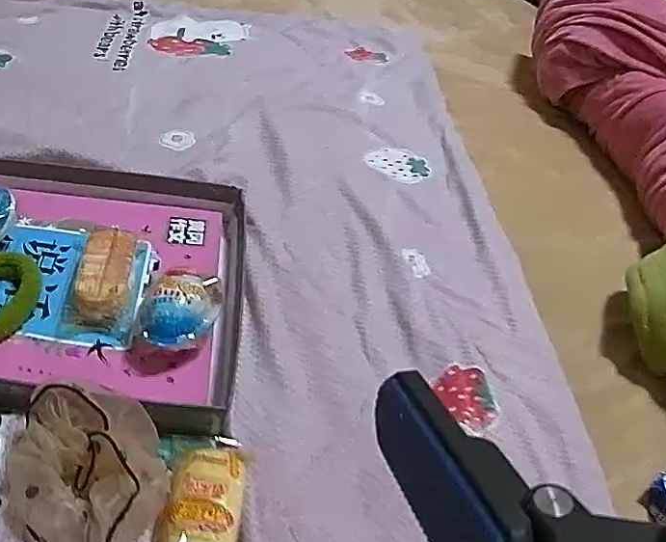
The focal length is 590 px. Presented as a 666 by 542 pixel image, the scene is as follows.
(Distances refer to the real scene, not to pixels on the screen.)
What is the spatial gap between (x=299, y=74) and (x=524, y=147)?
328 mm

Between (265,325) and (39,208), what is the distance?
0.227 meters

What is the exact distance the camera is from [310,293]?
482 mm

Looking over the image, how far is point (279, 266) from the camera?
495 mm

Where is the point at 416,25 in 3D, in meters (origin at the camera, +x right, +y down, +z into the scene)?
(0.185, -0.466, 1.086)

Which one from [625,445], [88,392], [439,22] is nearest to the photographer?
[88,392]

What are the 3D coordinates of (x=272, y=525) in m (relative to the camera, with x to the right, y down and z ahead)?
(-0.028, 0.150, 0.329)

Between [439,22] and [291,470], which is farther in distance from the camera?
[439,22]

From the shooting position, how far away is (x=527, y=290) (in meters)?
0.559

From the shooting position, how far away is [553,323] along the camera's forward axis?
537 mm

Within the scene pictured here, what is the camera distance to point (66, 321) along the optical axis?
39.8 centimetres

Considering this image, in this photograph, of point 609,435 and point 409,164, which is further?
point 409,164

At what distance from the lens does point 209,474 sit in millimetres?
320

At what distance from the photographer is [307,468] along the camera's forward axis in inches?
14.35

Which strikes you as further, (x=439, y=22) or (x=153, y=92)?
(x=439, y=22)

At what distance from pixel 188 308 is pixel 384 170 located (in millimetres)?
326

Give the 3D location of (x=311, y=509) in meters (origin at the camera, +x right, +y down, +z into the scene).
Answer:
(-0.006, 0.145, 0.343)

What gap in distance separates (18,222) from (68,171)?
0.217ft

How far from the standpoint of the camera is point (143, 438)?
12.37 inches

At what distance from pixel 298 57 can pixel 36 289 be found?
54.8 centimetres

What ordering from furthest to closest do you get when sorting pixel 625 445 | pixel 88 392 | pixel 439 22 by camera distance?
pixel 439 22 → pixel 625 445 → pixel 88 392

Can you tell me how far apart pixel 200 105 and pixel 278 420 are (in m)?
0.402

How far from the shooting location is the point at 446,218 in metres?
0.598
